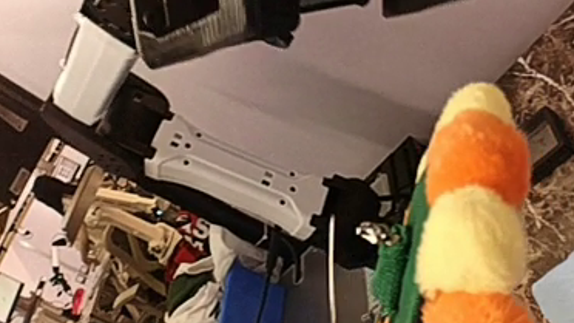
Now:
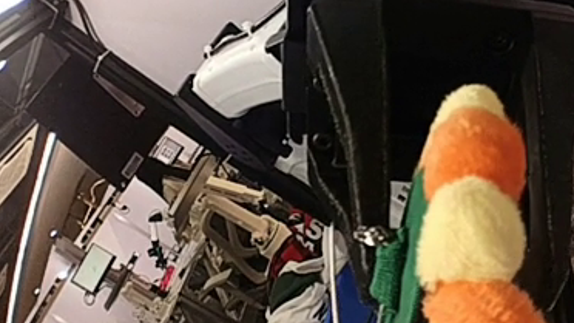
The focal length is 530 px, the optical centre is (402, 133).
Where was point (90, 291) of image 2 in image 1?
[2, 322]
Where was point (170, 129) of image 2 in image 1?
[58, 143]
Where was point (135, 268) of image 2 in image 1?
[43, 293]
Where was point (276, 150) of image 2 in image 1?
[142, 153]
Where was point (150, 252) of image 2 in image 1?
[53, 275]
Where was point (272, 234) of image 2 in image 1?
[168, 241]
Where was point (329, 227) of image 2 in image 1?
[215, 225]
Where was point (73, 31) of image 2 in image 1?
out of view
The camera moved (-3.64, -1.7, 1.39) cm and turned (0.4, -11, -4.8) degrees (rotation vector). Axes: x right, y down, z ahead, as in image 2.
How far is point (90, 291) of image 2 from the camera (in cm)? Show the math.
Same point in image 1: (2, 322)
Lens distortion: too large to triangulate
Depth by eye ≈ 301.7 cm
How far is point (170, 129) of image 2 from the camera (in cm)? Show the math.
Same point in image 1: (58, 143)
Lens distortion: too large to triangulate
Depth by eye ≈ 92.1 cm
